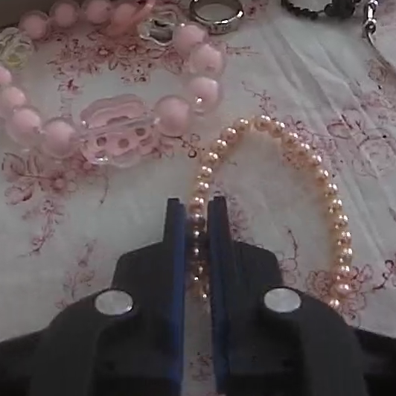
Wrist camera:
Operator: From the spot at pixel x=175, y=286, how far is the spot at pixel x=289, y=81? Use cm. Round it.
Robot: 10
Operator: dist the spot at pixel x=44, y=108 to the spot at pixel x=135, y=17? Use cm. Round it.
Robot: 5
Operator: Estimate the real-world distance between the spot at pixel x=135, y=237 and the spot at pixel x=301, y=166. Use cm. Round it.
Robot: 6
Operator: Is the gap between the camera and the spot at pixel x=44, y=108 smaller than 10 centimetres? Write 1 for yes and 0 for no.
Robot: 0
